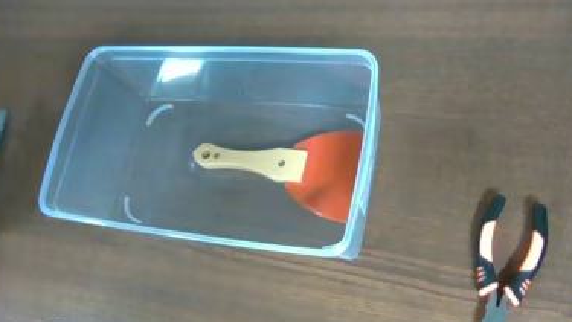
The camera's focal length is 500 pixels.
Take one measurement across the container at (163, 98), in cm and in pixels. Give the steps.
Physical span: about 20.4 cm
Opposite edges: (200, 240), (223, 48)
Span in the image = sqrt((223 - 200)^2 + (240 - 48)^2) = 193 px
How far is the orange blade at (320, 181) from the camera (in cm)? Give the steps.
Physical span: about 8.5 cm
Opposite edges: (314, 212), (330, 133)
Span in the image = sqrt((330 - 314)^2 + (212 - 133)^2) = 81 px
Distance = focal length * physical span / span in the image = 500 * 8.5 / 81 = 52.5 cm
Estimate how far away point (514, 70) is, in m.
0.503
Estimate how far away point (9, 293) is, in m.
0.574
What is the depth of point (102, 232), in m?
0.568
